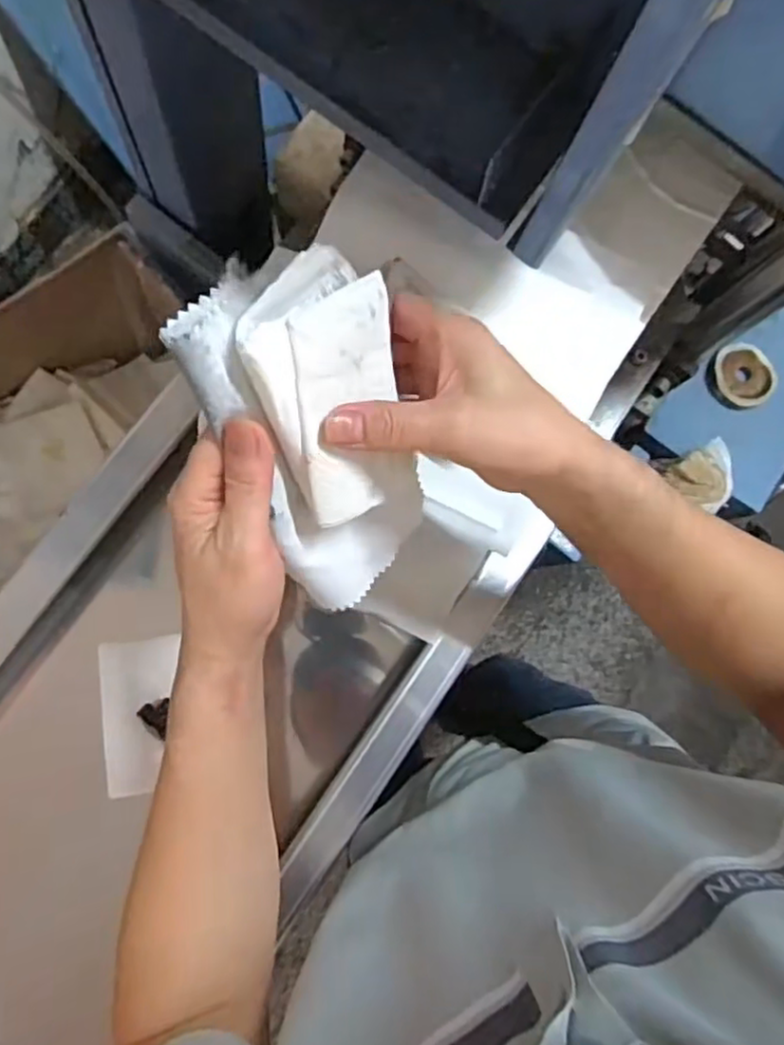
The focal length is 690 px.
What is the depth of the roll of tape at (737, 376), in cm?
80.2
